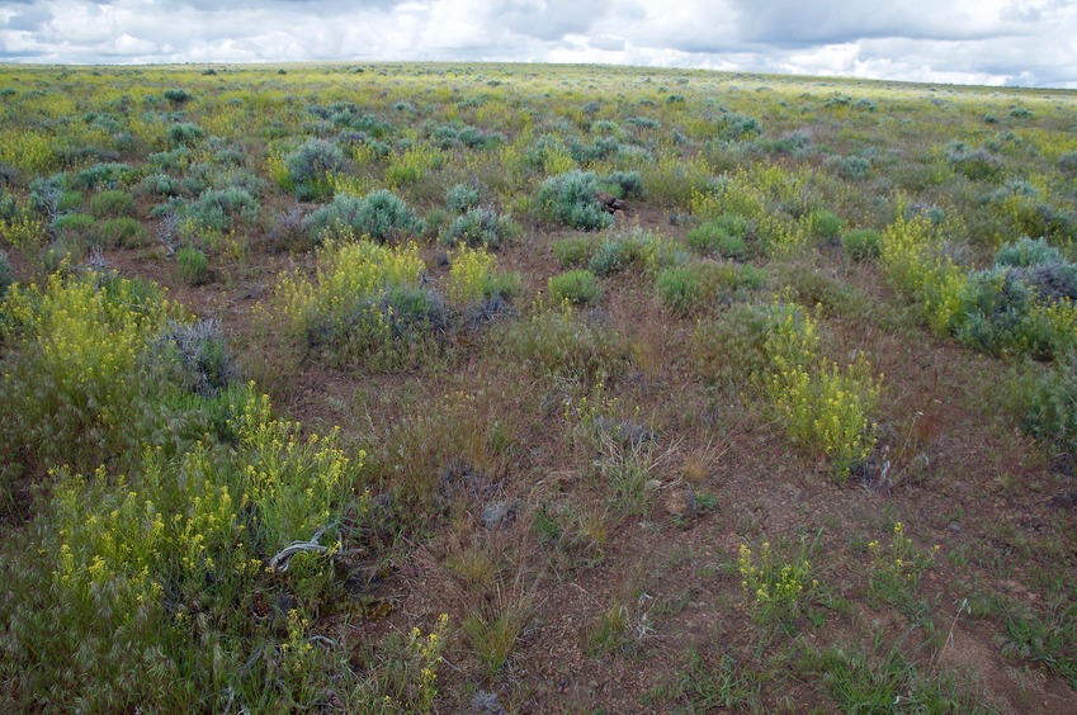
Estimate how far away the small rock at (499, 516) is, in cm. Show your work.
Opposite edges: (480, 519), (518, 506)
True span: about 23.5 cm
Span in pixels = sqrt((518 - 480)^2 + (519 - 506)^2) = 40 px
Focal length: about 640 px
Distance = focal length * true span / span in pixels = 640 * 23.5 / 40 = 376.0 cm
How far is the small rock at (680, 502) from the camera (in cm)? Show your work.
Opposite edges: (665, 504), (698, 504)
True span: about 20.4 cm
Span in pixels = 698 - 665 = 33 px
Distance = focal length * true span / span in pixels = 640 * 20.4 / 33 = 395.6 cm
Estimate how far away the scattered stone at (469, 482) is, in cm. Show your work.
Opposite edges: (441, 484), (498, 484)
True span: about 35.9 cm
Span in pixels = 498 - 441 = 57 px
Distance = focal length * true span / span in pixels = 640 * 35.9 / 57 = 403.1 cm
